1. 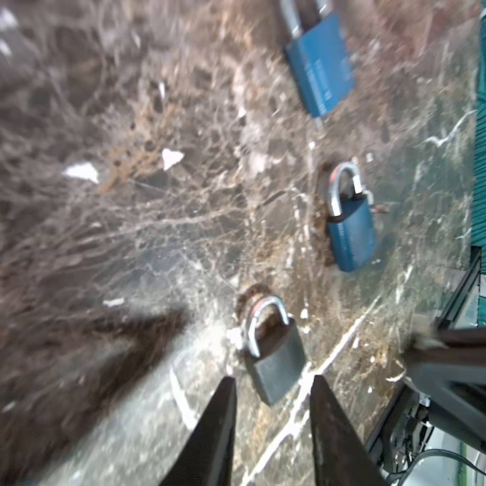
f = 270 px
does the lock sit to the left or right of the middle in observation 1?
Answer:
Right
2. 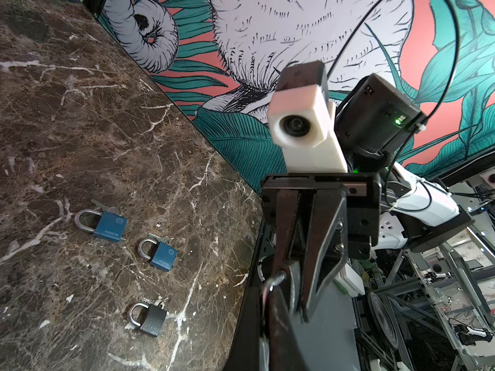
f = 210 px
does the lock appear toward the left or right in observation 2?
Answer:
Left
